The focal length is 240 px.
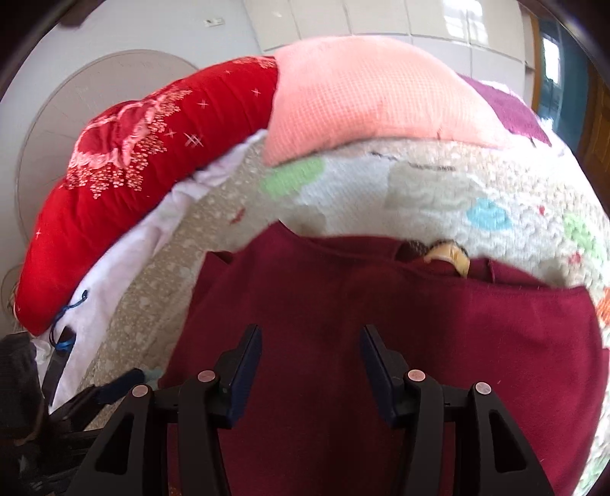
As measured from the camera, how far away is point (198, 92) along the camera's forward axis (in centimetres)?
32.9

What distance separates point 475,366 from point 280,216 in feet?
0.791

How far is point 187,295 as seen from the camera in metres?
0.231

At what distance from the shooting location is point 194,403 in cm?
6.0

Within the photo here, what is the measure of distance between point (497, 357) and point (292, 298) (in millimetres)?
159

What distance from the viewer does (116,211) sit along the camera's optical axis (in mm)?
296

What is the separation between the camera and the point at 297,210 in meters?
0.264

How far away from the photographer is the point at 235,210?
0.972 ft

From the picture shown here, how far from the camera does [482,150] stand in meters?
0.256

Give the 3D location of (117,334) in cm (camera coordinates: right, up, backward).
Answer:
(-23.1, -7.8, -21.3)

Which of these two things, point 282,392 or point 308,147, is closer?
point 282,392

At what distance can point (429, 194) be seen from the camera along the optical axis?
22.9cm

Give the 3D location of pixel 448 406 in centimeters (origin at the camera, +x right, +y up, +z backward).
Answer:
(5.1, -4.9, -6.3)

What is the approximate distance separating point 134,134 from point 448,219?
498 mm

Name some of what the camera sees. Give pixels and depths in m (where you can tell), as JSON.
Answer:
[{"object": "garment", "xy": [381, 323]}, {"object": "yellowish collar tag", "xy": [449, 258], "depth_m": 0.158}]

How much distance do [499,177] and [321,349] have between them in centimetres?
31.6

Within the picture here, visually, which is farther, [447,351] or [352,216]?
[352,216]

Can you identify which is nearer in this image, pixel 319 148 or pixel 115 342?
pixel 115 342
